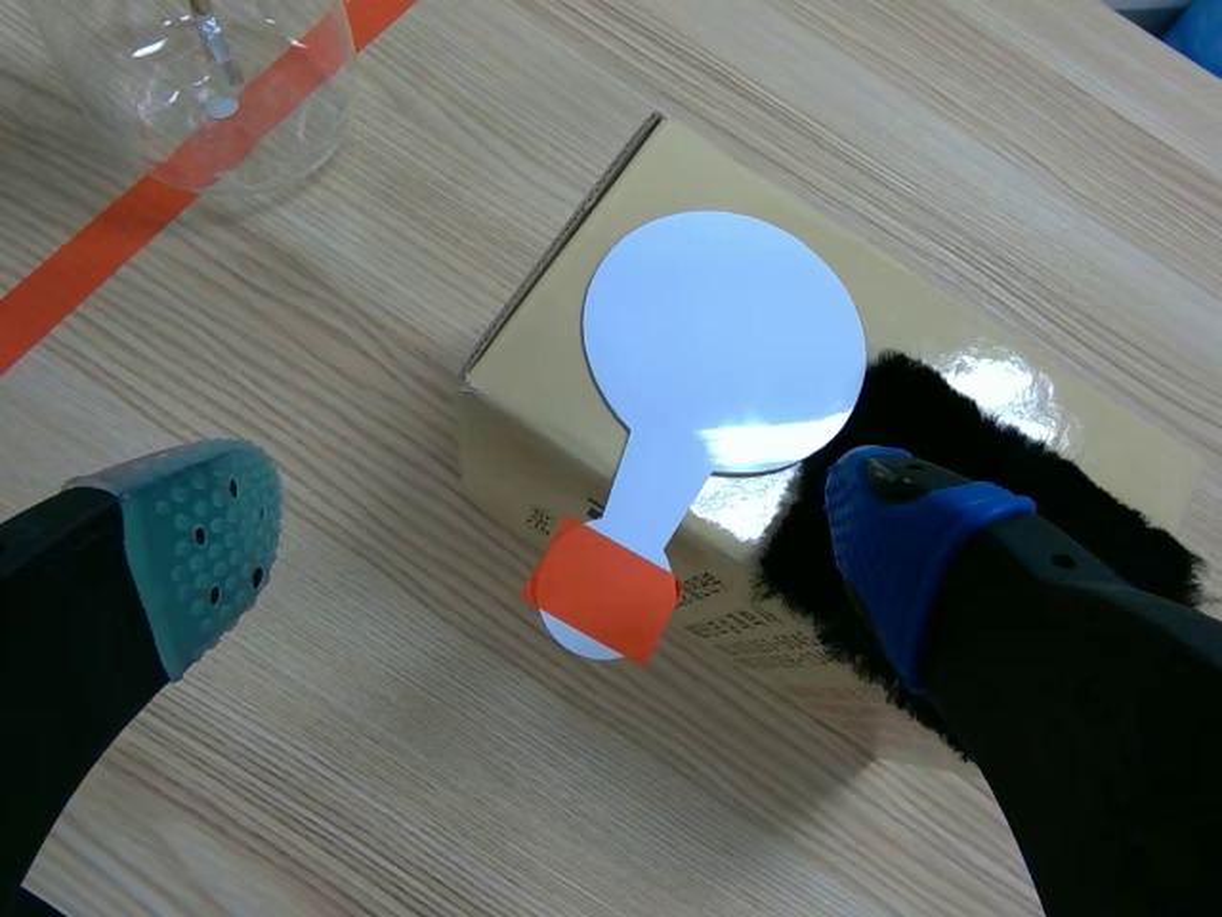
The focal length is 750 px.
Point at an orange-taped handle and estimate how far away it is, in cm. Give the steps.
Position in the image: (602, 598)
Opposite edges: (543, 557), (665, 625)
Size in pixels = √((665 − 543)² + (625 − 557)²) = 140 px
Physical size ≈ 3.0 cm
Distance from the camera = focal length × physical size / size in pixels = 750 × 3.0 / 140 = 16.1 cm
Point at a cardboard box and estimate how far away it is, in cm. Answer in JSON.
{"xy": [898, 316], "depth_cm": 19.4}
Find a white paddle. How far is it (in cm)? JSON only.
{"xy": [716, 344], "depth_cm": 18.1}
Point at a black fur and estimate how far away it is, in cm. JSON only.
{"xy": [1032, 449], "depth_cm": 18.0}
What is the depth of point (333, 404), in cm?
26.5
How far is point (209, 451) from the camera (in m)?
0.101
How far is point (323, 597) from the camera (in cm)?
24.5
